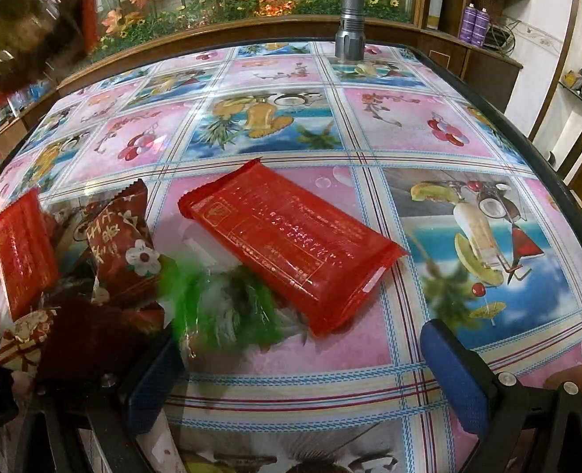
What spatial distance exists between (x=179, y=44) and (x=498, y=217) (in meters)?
1.249

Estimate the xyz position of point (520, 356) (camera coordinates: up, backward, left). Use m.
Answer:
(-0.060, -0.091, -0.116)

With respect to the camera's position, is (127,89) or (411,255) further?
(127,89)

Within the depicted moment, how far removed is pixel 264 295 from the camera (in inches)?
4.50

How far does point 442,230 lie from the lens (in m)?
0.143

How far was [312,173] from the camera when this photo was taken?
175 millimetres

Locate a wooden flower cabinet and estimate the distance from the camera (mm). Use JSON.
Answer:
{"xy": [253, 24], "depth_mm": 858}

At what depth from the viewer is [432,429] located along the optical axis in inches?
3.15

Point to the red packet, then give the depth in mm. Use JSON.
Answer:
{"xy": [294, 244], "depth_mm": 122}

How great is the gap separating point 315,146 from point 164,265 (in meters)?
0.135

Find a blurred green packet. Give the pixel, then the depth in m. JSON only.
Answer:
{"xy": [224, 297], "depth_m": 0.111}

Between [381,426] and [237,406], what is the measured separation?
0.059 meters

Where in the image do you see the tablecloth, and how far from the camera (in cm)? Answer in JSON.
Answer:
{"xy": [298, 390], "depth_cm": 9.7}

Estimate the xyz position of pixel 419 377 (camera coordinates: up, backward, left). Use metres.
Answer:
(-0.060, -0.095, -0.054)

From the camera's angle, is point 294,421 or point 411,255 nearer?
point 294,421

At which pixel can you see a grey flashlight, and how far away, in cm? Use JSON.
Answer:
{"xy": [348, 14], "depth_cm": 30.0}

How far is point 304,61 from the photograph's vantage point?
342mm

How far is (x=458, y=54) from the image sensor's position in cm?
86.3

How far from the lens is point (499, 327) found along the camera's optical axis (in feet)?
0.338

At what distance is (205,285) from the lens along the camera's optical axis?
0.115 meters

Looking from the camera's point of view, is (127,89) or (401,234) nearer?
(401,234)

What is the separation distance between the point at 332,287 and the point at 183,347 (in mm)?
67
